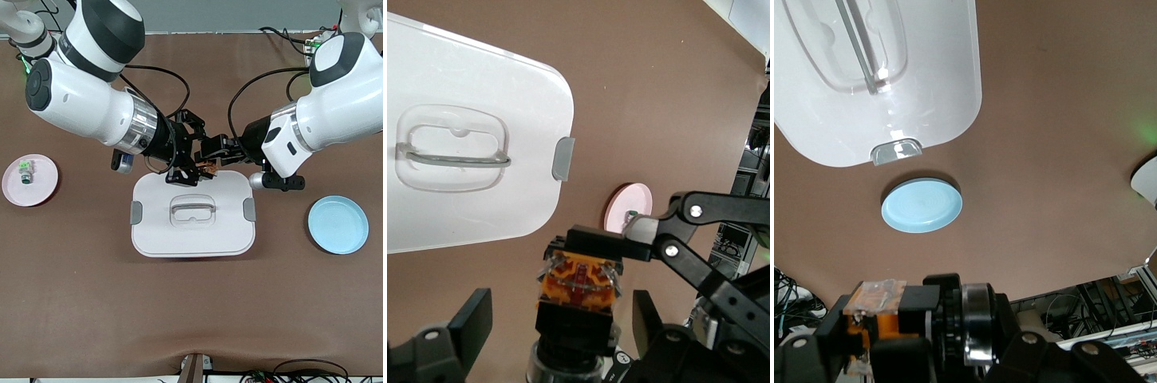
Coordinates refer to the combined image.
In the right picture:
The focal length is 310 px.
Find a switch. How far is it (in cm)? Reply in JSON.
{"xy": [886, 308], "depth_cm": 13.1}
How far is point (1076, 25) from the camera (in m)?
0.479
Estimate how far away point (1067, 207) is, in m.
0.863
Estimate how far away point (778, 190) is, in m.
0.635
